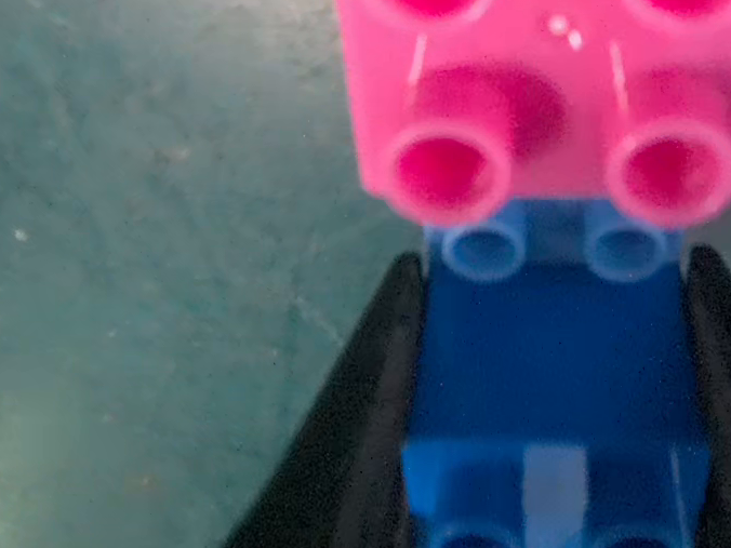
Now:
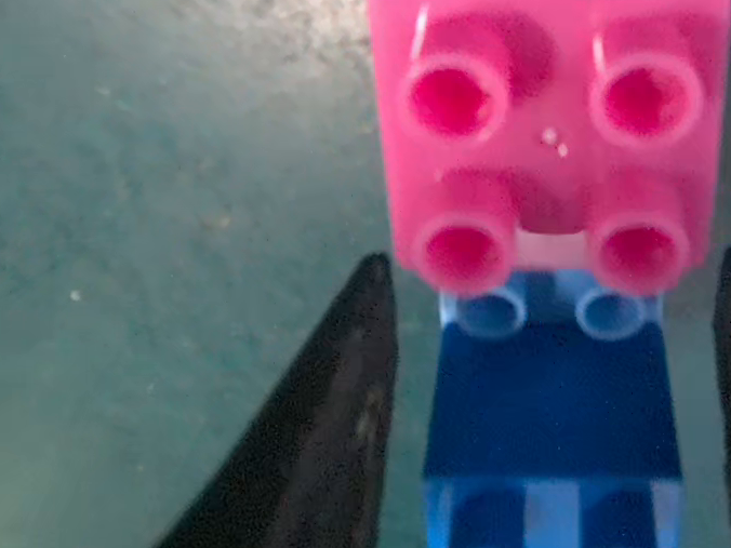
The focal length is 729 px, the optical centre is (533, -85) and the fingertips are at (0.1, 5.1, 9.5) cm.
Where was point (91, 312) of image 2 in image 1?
[40, 253]
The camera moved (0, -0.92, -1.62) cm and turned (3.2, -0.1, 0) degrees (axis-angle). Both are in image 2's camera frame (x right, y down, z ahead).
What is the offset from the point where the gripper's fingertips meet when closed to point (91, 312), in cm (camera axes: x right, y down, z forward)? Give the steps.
In image 1: (40, 253)
Lens distortion: small
With the camera's turn undone = (40, 253) rotated by (-3.2, 0.1, 0) degrees = (28, 303)
Disparity in x = 28 − 91 = -63 px
Pixels from centre = 28 − 533 = -505 px
Depth = (focal length × move right − pixels from centre × move ahead) ÷ disparity = (729 × 0 − (-505) × (-1.62)) ÷ (-63) = (0 − 818.1) ÷ (-63) = -818.1 ÷ (-63) = 13.0 cm
Right of the camera ≈ -7.9 cm
Down from the camera ≈ 6.6 cm
Offset = (right, down, depth) − fingertips = (-7.9, 6.6, 13.0) − (0.1, 5.1, 9.5) = (-8.0, 1.5, 3.5) cm
Between the fingers? no
